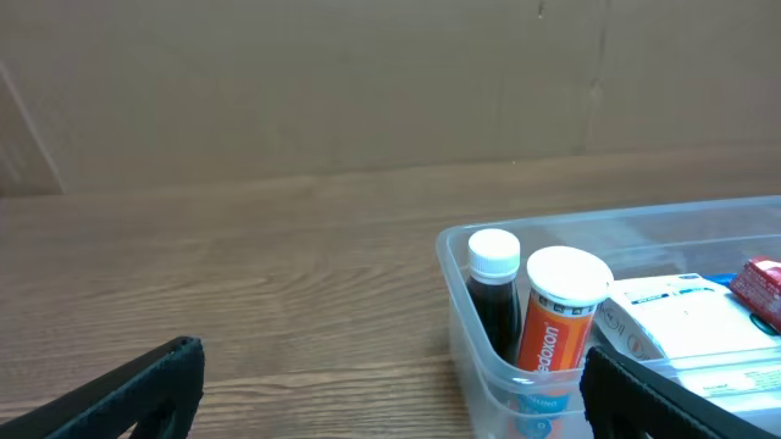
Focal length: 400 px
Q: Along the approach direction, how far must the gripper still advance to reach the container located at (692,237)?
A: 19.2 centimetres along the approach axis.
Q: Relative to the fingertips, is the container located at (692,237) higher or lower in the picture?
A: In the picture, the container located at (692,237) appears higher than the fingertips.
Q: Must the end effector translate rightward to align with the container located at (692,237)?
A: Yes
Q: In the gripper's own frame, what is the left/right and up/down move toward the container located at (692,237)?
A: It's 22.8 centimetres to the right and 7.0 centimetres down in the gripper's frame.
